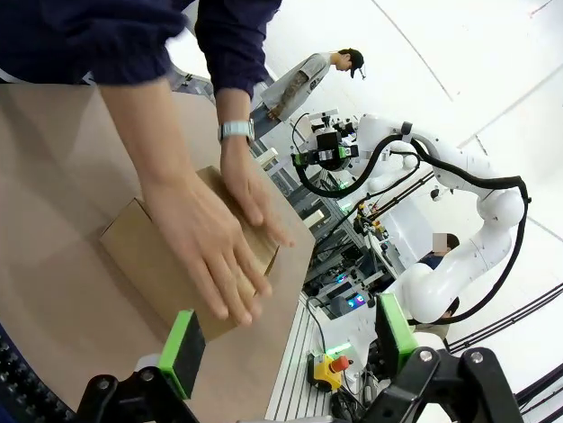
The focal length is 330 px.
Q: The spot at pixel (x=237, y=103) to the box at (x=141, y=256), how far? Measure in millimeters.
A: 313 mm
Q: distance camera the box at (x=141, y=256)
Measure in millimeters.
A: 342 mm
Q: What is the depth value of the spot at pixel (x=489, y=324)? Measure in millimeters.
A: 2510 mm
